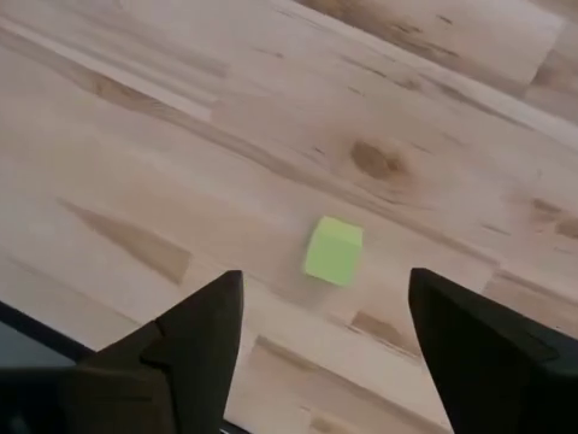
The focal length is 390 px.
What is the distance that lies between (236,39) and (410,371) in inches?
10.11

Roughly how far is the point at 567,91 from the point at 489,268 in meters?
0.11

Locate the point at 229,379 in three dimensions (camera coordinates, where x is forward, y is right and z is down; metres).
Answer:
(0.092, -0.014, 0.038)

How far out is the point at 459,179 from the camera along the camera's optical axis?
236mm

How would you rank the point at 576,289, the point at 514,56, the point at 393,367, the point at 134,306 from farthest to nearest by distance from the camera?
the point at 134,306 → the point at 393,367 → the point at 576,289 → the point at 514,56

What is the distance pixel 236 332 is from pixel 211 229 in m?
0.20

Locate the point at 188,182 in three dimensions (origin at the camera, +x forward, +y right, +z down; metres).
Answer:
(0.280, -0.072, -0.025)

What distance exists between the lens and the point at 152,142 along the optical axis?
0.912ft

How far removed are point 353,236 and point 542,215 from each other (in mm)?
114

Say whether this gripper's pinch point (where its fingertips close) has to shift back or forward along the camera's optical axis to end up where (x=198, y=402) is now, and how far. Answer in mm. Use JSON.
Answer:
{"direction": "back", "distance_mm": 38}

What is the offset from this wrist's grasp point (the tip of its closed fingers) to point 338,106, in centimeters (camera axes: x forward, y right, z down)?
(13.2, 1.9, -8.7)

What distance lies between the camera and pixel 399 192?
9.73 inches

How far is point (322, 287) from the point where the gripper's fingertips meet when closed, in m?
0.17

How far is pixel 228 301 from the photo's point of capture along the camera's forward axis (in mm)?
87

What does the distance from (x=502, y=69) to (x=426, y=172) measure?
0.07 meters

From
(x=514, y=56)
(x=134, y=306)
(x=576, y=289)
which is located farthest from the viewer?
(x=134, y=306)

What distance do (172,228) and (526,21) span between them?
0.849ft

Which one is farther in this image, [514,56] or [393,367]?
[393,367]

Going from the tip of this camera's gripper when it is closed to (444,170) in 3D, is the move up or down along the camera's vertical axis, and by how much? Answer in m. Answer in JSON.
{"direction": "up", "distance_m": 0.047}

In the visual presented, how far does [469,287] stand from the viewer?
0.831 ft

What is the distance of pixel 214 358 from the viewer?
0.08 m

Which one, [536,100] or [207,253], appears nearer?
[536,100]

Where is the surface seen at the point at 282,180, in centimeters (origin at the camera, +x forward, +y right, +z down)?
(26.3, -0.4, -2.5)

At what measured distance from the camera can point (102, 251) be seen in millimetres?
316

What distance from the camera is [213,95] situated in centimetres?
25.8

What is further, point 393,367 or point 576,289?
point 393,367

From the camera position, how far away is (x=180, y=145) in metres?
0.27
